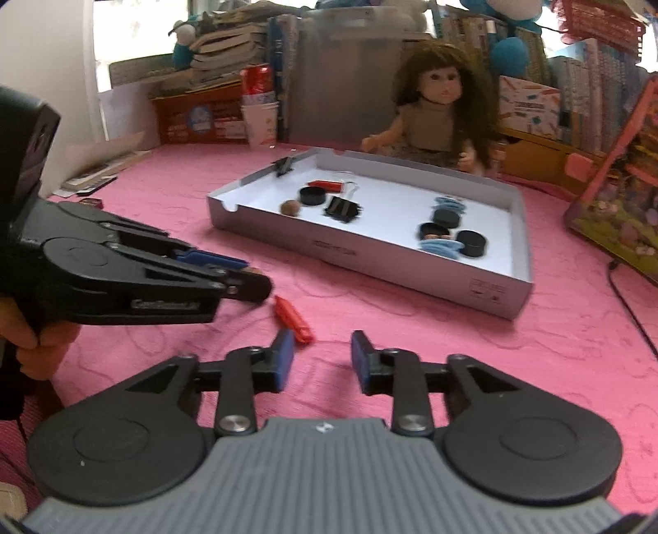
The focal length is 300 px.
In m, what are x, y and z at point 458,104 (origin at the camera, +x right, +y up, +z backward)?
(0.207, 0.243, -0.398)

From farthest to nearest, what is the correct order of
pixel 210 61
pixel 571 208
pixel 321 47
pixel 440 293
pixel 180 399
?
pixel 210 61
pixel 321 47
pixel 571 208
pixel 440 293
pixel 180 399

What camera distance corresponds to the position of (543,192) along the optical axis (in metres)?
0.427

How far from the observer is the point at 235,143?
66.6cm

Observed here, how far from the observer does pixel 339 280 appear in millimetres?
237

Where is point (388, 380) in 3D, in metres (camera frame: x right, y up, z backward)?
(0.021, -0.040, -0.095)

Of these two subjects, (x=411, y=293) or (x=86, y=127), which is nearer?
(x=411, y=293)

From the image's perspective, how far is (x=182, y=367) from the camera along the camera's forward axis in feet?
0.259

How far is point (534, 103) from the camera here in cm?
38.8

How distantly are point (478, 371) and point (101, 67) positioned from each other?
0.970 metres

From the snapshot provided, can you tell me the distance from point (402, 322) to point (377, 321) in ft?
0.056

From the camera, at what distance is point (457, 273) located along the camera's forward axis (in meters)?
0.198

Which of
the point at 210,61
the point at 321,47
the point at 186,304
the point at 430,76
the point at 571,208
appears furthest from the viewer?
the point at 210,61

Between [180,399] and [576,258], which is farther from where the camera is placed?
[576,258]

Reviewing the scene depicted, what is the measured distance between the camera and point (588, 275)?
0.766ft

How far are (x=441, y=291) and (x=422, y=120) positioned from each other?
340 mm

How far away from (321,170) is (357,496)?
0.452m

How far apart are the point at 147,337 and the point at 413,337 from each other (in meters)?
0.181

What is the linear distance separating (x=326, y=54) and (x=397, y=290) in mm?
532

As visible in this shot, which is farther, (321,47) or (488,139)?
(321,47)

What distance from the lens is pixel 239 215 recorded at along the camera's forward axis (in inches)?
10.84

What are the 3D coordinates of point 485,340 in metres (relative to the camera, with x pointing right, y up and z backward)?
(0.107, -0.053, -0.182)

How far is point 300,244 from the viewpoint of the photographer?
0.842 ft
